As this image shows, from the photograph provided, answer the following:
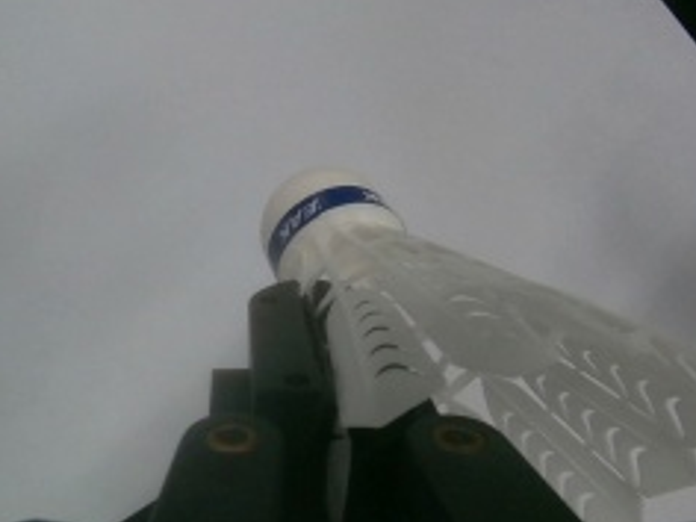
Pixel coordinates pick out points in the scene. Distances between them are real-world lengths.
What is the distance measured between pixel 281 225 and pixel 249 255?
0.341ft

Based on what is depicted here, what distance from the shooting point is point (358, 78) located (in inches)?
12.06

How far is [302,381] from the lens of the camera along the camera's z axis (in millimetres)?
83

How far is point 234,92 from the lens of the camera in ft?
0.87

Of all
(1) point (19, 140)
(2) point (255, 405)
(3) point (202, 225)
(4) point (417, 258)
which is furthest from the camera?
(3) point (202, 225)

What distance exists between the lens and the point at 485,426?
0.08 m

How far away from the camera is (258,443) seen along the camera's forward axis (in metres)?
0.07

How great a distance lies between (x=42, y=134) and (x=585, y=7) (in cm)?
34.6

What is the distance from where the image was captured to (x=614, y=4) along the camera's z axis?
1.467 feet

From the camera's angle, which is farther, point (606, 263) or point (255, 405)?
point (606, 263)

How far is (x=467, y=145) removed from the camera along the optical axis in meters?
0.33

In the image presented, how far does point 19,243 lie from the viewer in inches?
7.76

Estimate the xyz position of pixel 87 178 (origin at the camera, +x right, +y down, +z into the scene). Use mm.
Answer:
(-93, -30, 218)

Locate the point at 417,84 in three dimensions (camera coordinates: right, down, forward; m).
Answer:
(0.032, -0.086, 0.325)

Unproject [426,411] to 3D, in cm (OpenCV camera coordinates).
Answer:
(1.0, 2.0, 8.5)

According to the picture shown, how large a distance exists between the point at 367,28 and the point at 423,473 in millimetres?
287

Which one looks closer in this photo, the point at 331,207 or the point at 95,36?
the point at 331,207

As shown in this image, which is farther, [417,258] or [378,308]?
[417,258]

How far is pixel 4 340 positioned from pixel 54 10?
0.13 metres

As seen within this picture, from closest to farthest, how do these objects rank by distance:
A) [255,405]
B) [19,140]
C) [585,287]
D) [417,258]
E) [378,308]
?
[255,405]
[378,308]
[417,258]
[19,140]
[585,287]

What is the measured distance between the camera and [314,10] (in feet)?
1.01

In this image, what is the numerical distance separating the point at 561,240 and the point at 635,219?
0.206ft

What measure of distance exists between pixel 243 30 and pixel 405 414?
236mm
